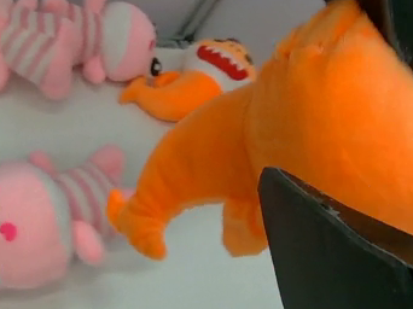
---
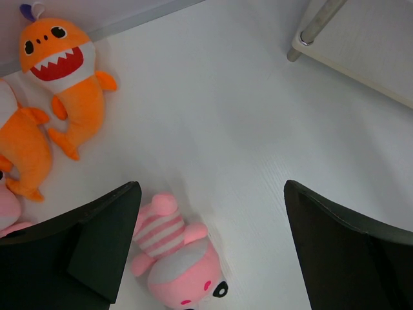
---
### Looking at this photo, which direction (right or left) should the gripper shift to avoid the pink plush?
right

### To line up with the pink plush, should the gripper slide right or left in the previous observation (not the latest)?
left

